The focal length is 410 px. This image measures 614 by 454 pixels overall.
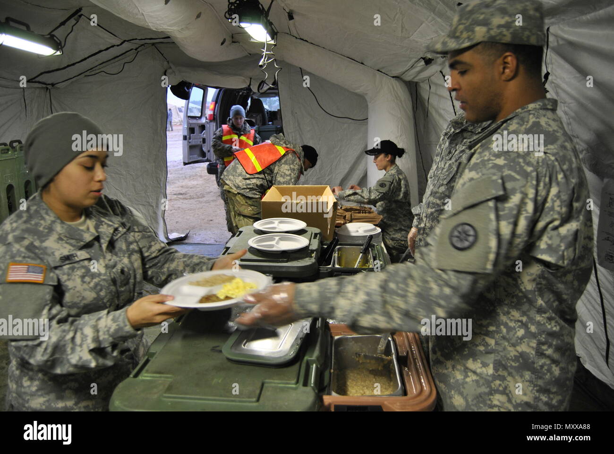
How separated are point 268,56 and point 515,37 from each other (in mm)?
5592

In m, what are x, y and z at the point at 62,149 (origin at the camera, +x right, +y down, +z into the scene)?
(-0.91, -0.29, 1.53)

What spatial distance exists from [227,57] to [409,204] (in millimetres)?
3189

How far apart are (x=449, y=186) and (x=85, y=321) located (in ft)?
4.66

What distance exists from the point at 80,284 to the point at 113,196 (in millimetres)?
5203

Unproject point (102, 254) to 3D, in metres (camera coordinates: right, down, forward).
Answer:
(-0.84, 0.11, 1.68)

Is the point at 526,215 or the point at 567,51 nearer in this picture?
the point at 526,215

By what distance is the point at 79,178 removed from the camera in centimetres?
158

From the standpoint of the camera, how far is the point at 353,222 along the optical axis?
12.8 ft

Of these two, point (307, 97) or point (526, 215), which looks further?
point (307, 97)

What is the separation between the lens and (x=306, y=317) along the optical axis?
140 centimetres

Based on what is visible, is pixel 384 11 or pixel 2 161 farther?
pixel 2 161

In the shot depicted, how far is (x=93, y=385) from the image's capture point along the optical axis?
1.67m

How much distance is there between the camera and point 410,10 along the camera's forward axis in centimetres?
301

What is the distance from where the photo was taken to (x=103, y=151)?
1.66 m

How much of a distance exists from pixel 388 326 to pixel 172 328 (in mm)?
903

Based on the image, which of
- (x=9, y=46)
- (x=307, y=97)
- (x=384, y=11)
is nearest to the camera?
(x=384, y=11)

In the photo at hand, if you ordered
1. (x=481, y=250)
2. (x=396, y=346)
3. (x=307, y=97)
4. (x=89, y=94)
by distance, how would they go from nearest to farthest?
(x=481, y=250)
(x=396, y=346)
(x=89, y=94)
(x=307, y=97)

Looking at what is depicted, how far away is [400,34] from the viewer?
11.6 ft

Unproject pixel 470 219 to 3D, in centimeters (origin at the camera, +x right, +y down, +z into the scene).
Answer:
(47, -2, 118)

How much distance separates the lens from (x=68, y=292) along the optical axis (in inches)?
60.9

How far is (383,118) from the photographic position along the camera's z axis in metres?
5.53

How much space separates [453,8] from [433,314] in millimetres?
2332
